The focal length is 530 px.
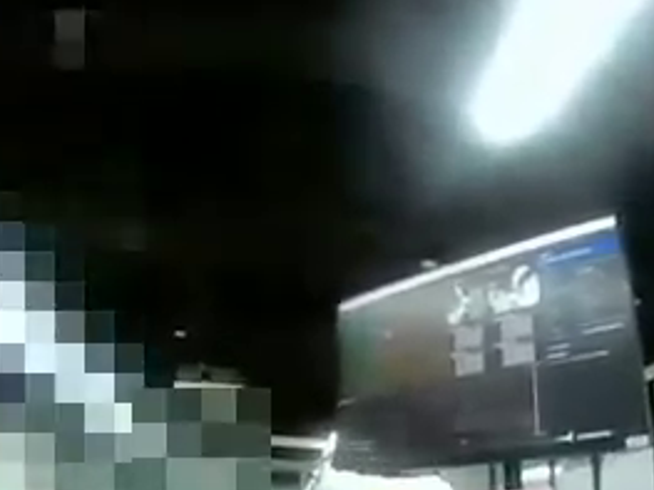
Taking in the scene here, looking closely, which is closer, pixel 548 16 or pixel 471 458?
pixel 471 458

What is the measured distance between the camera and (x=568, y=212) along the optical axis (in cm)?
258.6

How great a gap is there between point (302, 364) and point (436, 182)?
2469 mm

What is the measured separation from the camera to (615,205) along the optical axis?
2.463 m

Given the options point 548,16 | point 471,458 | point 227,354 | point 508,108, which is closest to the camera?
point 471,458

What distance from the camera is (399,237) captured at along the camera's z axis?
3.010m

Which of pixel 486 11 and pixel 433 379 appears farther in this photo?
pixel 486 11

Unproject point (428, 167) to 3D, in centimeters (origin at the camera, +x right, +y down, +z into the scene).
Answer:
(47.5, -38.3, 252.5)

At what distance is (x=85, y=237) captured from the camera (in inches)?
127.32

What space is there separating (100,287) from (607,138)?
3427 mm

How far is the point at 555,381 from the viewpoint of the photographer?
0.685 m

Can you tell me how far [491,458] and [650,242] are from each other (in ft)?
8.277

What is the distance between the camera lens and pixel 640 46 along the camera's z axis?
5.585 feet

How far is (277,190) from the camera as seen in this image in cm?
283.1

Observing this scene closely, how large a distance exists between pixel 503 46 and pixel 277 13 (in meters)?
0.857

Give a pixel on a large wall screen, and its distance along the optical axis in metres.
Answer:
(486, 344), 0.801 metres

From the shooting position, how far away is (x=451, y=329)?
867 mm

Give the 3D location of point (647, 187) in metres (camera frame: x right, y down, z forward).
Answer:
(1.561, -0.372, 2.300)
